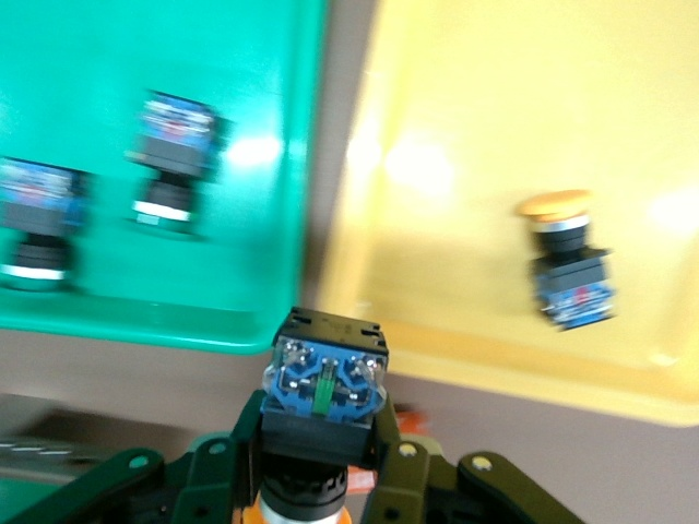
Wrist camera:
The camera sees the yellow-capped button at column 323, row 385 at a depth of 12.7 centimetres.
The spot at pixel column 118, row 247 has a depth from the camera of 26.7 centimetres.
The distance between the lens and the spot at pixel column 189, row 275 is 26.9 centimetres.
The distance between the lens and the spot at pixel column 114, row 248 is 26.7 centimetres.
distance from the yellow-capped button at column 323, row 385 to the spot at pixel column 579, row 259 is roughly 19.0 centimetres
Relative to the camera, the spot at pixel column 579, row 259 sits at a depth of 24.7 centimetres.
